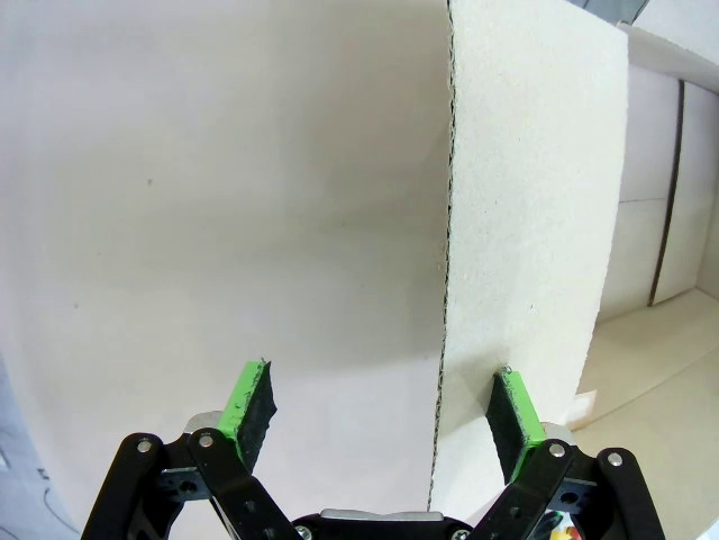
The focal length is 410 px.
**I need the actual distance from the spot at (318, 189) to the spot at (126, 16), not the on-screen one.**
roughly 15.7 cm

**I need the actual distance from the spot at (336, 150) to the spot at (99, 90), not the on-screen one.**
roughly 14.6 cm

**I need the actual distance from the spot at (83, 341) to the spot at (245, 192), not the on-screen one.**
roughly 15.2 cm

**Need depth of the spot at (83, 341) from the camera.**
23.1 cm, roughly.

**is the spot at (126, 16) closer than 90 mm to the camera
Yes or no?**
No

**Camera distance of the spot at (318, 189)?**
23.9 cm.

